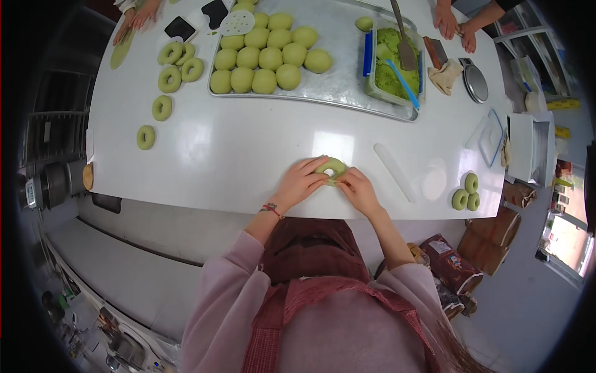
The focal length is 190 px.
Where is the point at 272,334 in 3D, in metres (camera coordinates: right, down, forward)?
(-0.042, 0.171, 0.174)

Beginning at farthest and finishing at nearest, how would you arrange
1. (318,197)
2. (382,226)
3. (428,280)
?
(318,197) → (382,226) → (428,280)

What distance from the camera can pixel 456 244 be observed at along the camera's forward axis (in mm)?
1563

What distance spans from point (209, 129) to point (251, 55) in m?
0.23

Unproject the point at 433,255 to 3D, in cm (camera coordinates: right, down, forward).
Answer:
(103.5, 54.5, 126.6)

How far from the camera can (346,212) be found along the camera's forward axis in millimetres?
529

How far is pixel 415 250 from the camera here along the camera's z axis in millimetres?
1374

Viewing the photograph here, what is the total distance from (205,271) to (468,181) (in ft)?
2.79

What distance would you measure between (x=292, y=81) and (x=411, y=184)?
1.444 ft

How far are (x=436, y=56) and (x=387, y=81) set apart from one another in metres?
0.29

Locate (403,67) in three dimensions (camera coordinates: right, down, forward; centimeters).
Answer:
(24.1, -30.8, 36.7)

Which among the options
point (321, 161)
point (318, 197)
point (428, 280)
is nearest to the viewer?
point (428, 280)

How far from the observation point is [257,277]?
0.975 ft

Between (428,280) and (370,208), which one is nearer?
(428,280)

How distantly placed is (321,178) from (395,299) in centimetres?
31.5

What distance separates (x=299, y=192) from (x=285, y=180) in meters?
0.05

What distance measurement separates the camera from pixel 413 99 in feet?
1.26

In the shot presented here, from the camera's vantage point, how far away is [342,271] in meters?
0.40

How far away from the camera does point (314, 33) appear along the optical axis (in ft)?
1.24

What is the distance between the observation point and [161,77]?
0.36 meters

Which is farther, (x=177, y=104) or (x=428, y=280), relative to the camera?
(x=177, y=104)

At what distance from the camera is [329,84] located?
451mm
